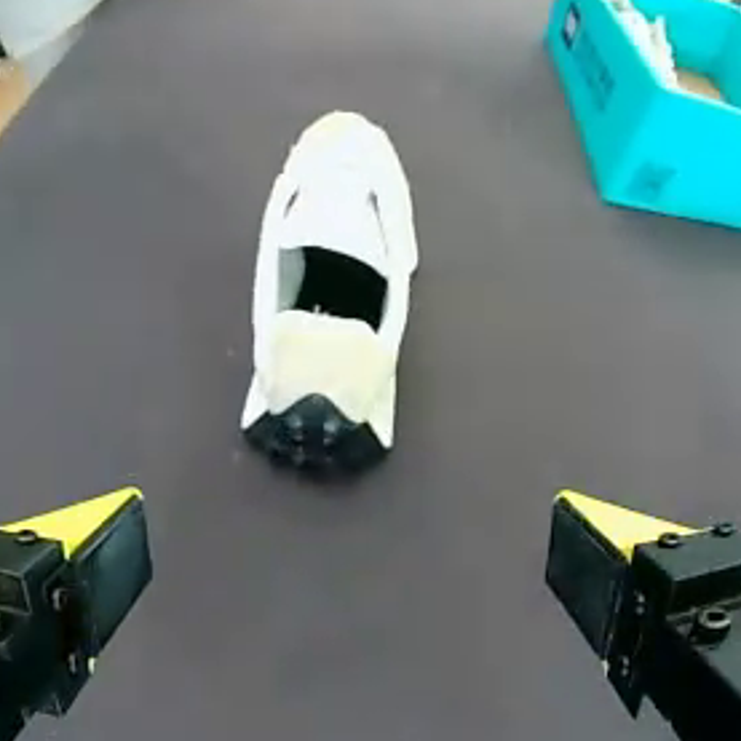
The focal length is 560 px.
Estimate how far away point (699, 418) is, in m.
0.37
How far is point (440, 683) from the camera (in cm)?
26.0
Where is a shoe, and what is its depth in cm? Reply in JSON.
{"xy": [333, 399], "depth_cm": 28.0}
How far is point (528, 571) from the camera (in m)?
0.30
